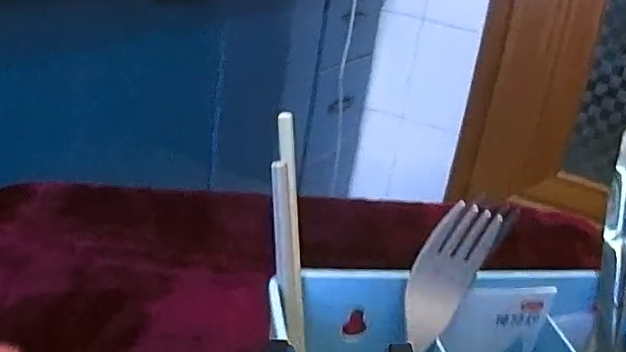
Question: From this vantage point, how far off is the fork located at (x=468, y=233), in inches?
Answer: about 8.1 in

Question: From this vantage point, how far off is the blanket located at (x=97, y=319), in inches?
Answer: about 12.3 in

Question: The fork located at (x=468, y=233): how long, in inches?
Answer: about 2.2 in

